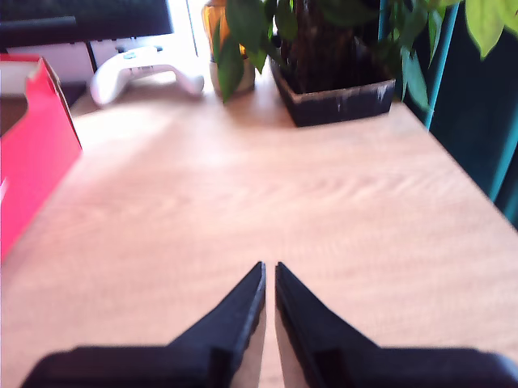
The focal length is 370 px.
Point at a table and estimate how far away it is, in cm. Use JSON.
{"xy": [324, 203], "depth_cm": 33.4}
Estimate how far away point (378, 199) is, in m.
0.333
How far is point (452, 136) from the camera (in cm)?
64.2
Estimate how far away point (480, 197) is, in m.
0.324
